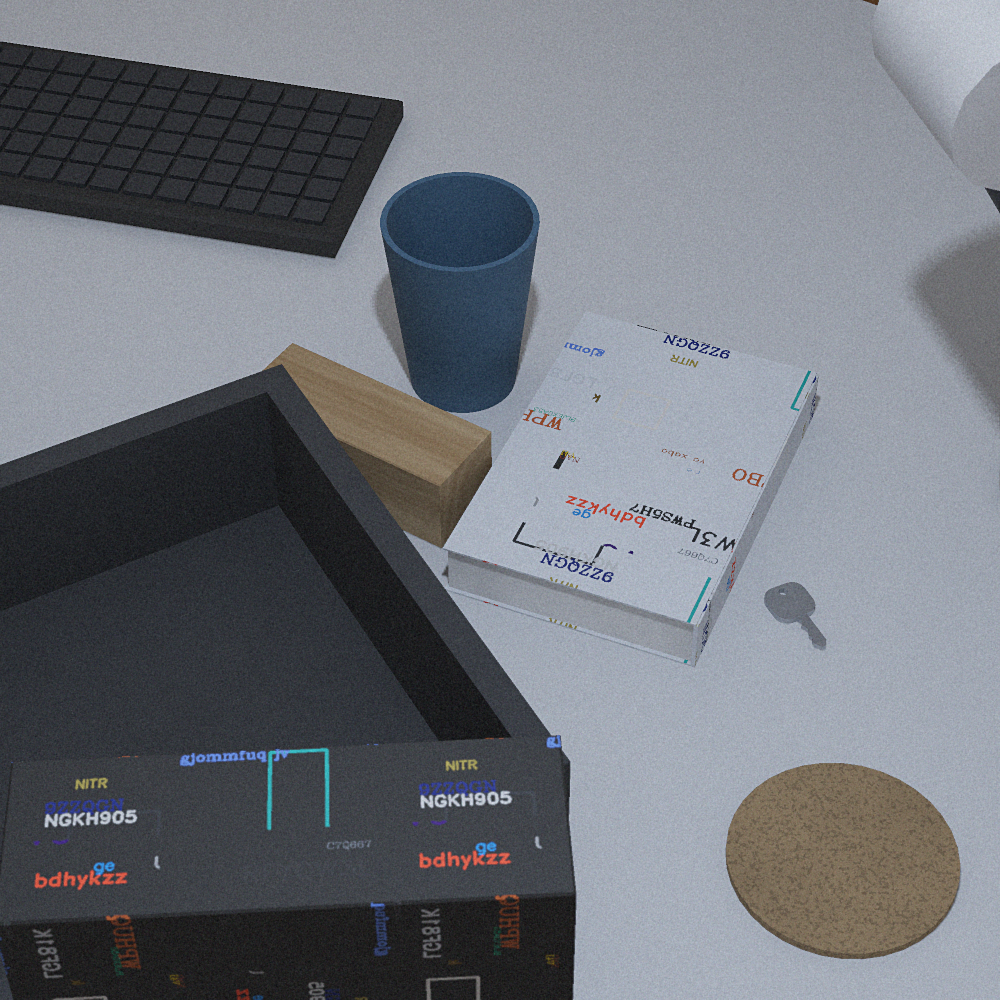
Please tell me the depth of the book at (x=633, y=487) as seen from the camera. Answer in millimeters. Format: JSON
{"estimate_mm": 1037}
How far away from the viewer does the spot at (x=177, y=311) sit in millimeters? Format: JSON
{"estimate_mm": 1168}
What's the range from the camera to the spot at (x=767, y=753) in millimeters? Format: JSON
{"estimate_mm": 963}
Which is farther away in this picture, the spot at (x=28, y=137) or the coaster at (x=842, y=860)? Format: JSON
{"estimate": "spot at (x=28, y=137)"}
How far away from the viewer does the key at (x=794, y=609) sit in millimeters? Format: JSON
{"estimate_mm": 1016}
